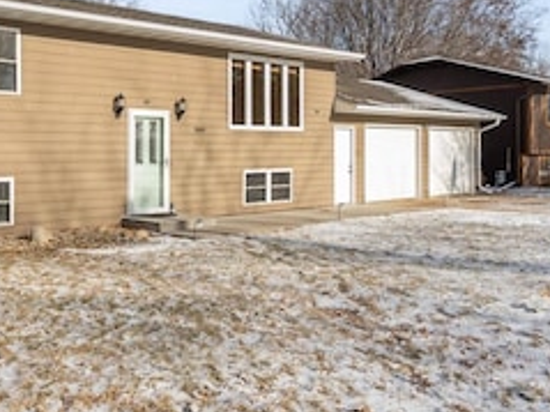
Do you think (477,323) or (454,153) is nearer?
(477,323)

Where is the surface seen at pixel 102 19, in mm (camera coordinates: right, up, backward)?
(-2757, 2963, -10412)

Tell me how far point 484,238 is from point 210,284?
5922mm

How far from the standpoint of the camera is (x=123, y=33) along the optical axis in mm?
11187

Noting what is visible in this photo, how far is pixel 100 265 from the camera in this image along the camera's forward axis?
27.6 ft

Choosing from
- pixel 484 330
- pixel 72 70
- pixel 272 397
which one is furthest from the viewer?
pixel 72 70

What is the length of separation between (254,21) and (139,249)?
93.0 ft

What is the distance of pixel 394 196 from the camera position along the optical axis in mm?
19087

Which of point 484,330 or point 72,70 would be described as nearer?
point 484,330

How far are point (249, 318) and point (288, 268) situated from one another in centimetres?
253

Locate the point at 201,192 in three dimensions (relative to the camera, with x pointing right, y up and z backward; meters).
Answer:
(-1.45, 0.29, -13.14)

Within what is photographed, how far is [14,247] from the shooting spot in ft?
31.2

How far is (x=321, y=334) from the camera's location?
589 centimetres

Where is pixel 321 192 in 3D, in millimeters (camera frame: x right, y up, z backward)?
(962, 373, -16123)

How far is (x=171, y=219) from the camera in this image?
11.6m

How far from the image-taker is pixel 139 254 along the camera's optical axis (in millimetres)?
9345

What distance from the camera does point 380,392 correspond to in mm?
4718

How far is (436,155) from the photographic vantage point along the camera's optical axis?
20880mm

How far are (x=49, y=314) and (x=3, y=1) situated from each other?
538 cm

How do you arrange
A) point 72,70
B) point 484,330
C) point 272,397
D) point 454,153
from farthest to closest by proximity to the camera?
point 454,153 → point 72,70 → point 484,330 → point 272,397

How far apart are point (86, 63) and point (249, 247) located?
13.1ft

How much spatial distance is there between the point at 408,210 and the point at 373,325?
10.4 metres

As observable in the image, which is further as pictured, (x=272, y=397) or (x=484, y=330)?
(x=484, y=330)
